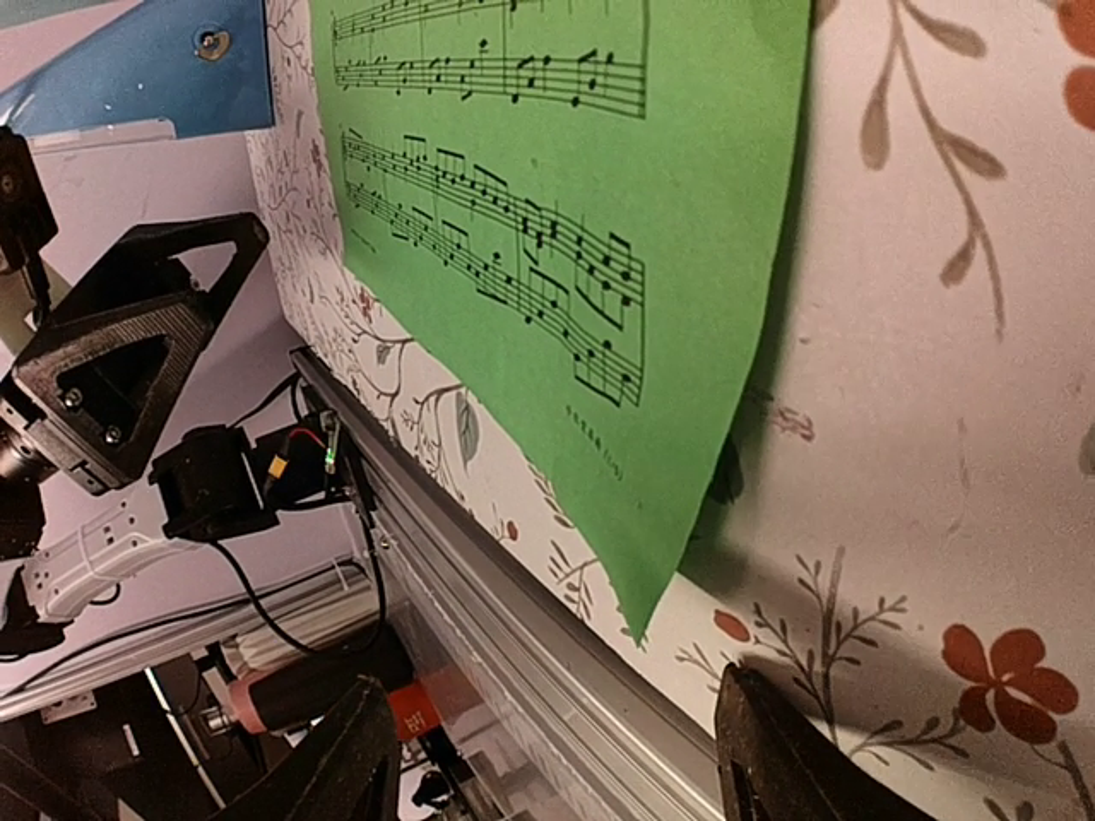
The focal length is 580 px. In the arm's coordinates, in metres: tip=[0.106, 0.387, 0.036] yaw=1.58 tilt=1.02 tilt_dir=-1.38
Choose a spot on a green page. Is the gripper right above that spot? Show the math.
Green page: pixel (560, 171)
Where the gripper would land: (682, 629)
Offset right in the picture ≈ -0.039 m
Offset up in the picture ≈ 0.076 m
Picture right, in the arm's axes = (cos(yaw), sin(yaw)) = (cos(1.58), sin(1.58)) = (-0.009, 1.000)
Picture up, in the arm's axes = (-sin(yaw), cos(yaw)) = (-1.000, -0.009)
Move = offset right × picture right + offset up × picture up = -0.039 × (-0.009, 1.000) + 0.076 × (-1.000, -0.009) = (-0.076, -0.040) m
Target = tip + move = (0.106, 0.387) + (-0.076, -0.040) = (0.030, 0.347) m
Distance to move = √((-0.076)² + (-0.040)²) = 0.086 m
Lined up (within 0.02 m)? 0.086 ≥ 0.02, so no
